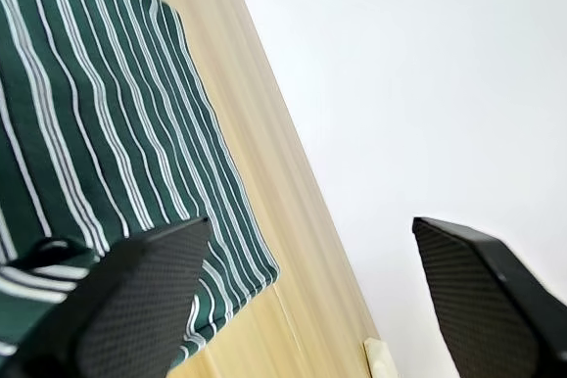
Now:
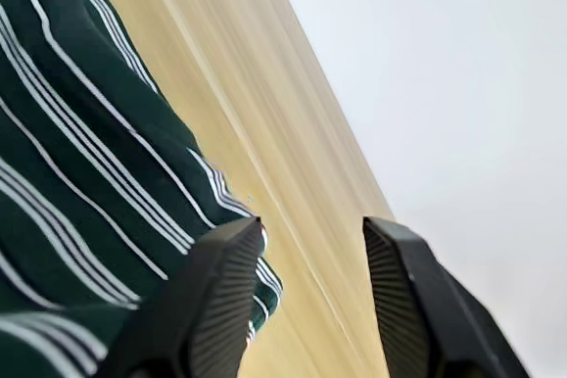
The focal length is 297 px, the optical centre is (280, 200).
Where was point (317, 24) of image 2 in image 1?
[297, 105]
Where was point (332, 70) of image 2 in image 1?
[306, 140]
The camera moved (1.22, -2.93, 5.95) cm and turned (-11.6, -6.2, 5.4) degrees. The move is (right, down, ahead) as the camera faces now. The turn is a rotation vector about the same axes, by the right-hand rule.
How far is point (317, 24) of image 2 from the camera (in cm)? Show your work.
In image 1: (297, 105)
Lens distortion: small
Without the rotation = (297, 105) rotated by (11.6, 6.2, -5.4) degrees = (320, 29)
Parallax in y = 29 - 24 = 5 px, too small to triangulate
Estimated depth: about 49.1 cm
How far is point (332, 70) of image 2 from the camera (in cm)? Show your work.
In image 1: (306, 140)
Lens distortion: small
Without the rotation = (306, 140) rotated by (11.6, 6.2, -5.4) degrees = (332, 68)
Parallax in y = 68 - 70 = -2 px, too small to triangulate
Estimated depth: about 51.2 cm
